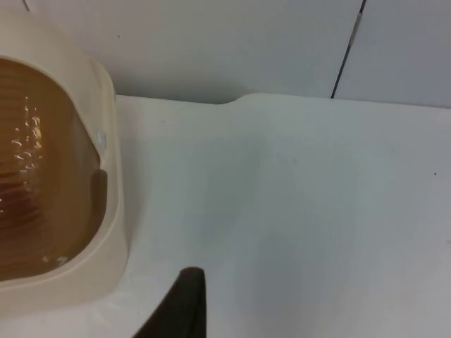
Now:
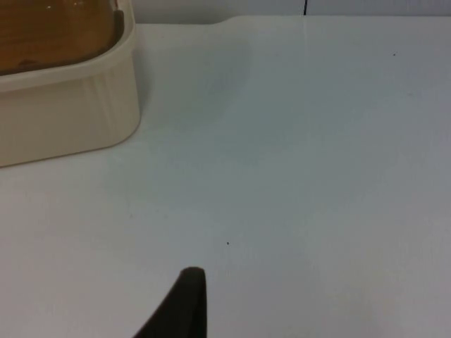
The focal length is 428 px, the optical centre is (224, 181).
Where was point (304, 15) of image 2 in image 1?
[332, 98]
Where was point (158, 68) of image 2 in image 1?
[155, 172]
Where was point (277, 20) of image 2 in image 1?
[298, 103]
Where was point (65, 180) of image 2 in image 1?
out of view
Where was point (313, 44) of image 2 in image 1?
[339, 147]
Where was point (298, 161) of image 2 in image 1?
out of view
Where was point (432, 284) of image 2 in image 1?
out of view
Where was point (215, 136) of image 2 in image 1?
[215, 290]
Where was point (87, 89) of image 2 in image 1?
[58, 284]
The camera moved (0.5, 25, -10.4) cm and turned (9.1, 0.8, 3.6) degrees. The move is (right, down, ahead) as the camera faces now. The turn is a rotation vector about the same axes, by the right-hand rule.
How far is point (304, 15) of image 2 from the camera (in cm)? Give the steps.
Same point in image 1: (332, 98)
Lens distortion: small
Without the rotation = (332, 98) rotated by (-9.1, -0.8, -3.6) degrees = (320, 161)
Disparity in y = 161 - 15 = 146 px
Pixels from centre = 161 - 181 = -20 px
Depth = (focal length × move down - pixels from centre × move ahead) / disparity = (428 × 25 - (-20) × (-10.4)) / 146 = (10700 - 208) / 146 = 10492 / 146 = 71.9 cm
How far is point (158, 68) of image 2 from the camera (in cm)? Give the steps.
Same point in image 1: (155, 172)
Lens distortion: small
Without the rotation = (155, 172) rotated by (-9.1, -0.8, -3.6) degrees = (150, 245)
Disparity in y = 245 - 68 = 177 px
Pixels from centre = 245 - 181 = 64 px
Depth = (focal length × move down - pixels from centre × move ahead) / disparity = (428 × 25 - 64 × (-10.4)) / 177 = (10700 - (-665.6)) / 177 = 11365.6 / 177 = 64.2 cm
